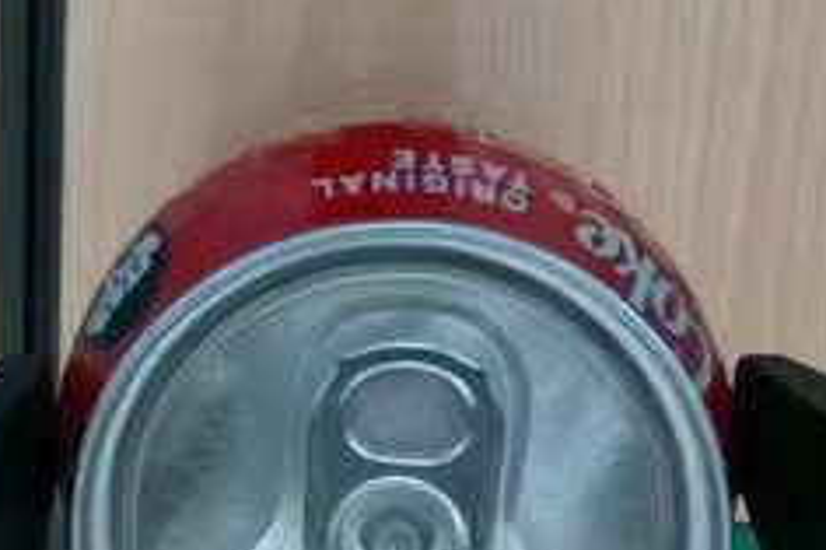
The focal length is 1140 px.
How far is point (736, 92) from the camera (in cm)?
18.7
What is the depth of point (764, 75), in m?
0.19
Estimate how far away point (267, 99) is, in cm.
19.5
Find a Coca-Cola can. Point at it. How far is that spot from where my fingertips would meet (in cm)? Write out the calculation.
Where the fingertips would meet: pixel (399, 409), depth: about 11.0 cm
Coca-Cola can: pixel (397, 376), depth: about 9.1 cm
Ahead = object depth - fingertip depth = 9.1 - 11.0 = -1.9 cm
Right of the fingertips: about -0.2 cm
Down from the fingertips: about -0.6 cm
Total distance = sqrt(ahead^2 + right^2 + down^2) = sqrt((-1.9)^2 + (-0.2)^2 + (-0.6)^2) = 2.0 cm
